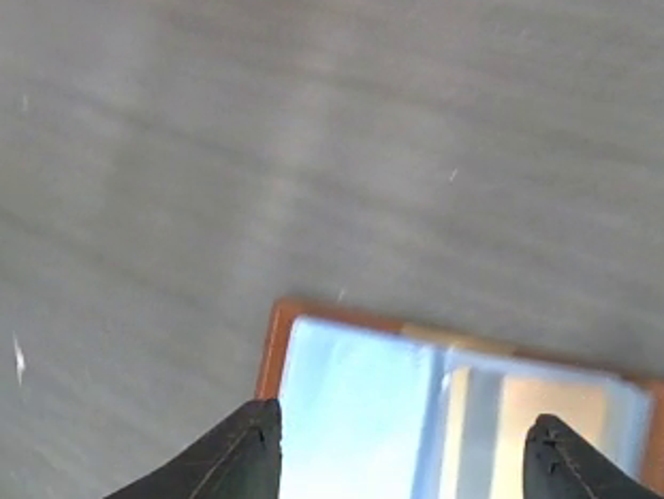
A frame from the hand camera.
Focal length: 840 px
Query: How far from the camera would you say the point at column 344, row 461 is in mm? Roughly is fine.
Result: 298
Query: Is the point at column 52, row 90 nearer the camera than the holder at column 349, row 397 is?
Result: no
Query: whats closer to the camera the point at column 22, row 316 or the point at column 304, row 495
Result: point at column 304, row 495
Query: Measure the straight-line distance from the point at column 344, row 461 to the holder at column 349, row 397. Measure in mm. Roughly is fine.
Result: 23
